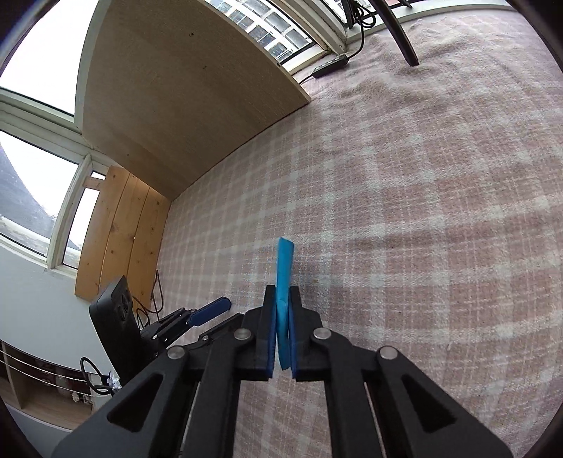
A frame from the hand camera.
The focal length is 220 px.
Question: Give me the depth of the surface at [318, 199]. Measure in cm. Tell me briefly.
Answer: The surface at [318, 199] sits 21.2 cm from the camera.

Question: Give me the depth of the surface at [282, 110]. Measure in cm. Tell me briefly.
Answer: The surface at [282, 110] sits 29.6 cm from the camera.

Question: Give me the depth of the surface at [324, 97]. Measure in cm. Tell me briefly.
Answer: The surface at [324, 97] sits 25.6 cm from the camera.

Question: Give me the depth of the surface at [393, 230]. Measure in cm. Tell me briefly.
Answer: The surface at [393, 230] sits 14.9 cm from the camera.

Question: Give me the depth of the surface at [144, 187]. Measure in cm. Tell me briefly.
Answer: The surface at [144, 187] sits 59.9 cm from the camera.

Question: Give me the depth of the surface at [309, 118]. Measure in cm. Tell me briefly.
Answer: The surface at [309, 118] sits 26.3 cm from the camera.

